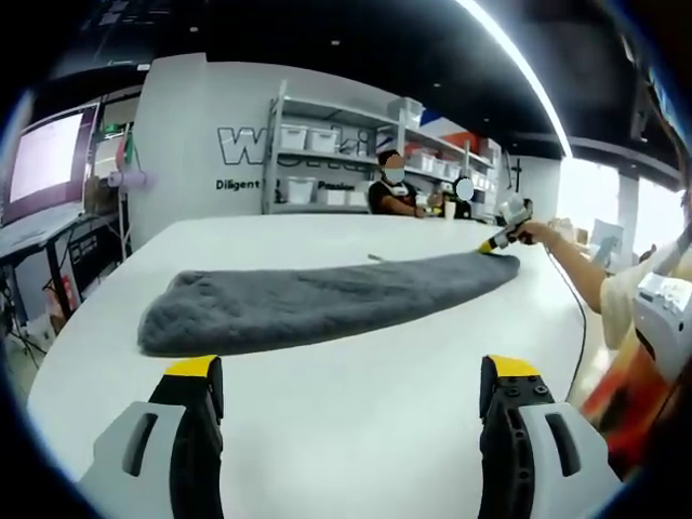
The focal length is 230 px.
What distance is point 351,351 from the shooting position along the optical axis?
0.205 metres

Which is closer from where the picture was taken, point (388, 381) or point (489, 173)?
point (388, 381)

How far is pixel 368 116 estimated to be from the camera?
2293 mm

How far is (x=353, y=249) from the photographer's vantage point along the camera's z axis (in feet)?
1.820

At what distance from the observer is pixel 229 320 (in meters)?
0.190

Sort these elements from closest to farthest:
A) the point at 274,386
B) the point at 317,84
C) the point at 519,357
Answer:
the point at 274,386
the point at 519,357
the point at 317,84

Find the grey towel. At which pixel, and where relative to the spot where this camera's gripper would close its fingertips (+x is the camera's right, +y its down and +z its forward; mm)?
[324, 302], offset (-26, -2, 127)

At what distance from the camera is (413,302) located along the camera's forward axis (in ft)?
0.890

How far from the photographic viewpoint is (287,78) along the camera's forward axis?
216.1cm

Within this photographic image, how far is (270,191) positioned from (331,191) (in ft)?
2.242

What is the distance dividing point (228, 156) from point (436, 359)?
278.6 centimetres

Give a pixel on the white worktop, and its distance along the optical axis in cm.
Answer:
(346, 411), 13.7 cm

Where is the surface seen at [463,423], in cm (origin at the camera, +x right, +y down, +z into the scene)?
(8.3, 12.0, 12.0)

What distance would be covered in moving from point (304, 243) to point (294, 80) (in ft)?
9.312

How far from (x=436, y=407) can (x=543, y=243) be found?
55.7 cm

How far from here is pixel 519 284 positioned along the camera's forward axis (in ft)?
1.301

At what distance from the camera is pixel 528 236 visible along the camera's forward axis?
480mm

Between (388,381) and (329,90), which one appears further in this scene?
(329,90)

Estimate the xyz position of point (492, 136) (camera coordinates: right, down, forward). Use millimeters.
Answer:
(3326, -2852, 4043)
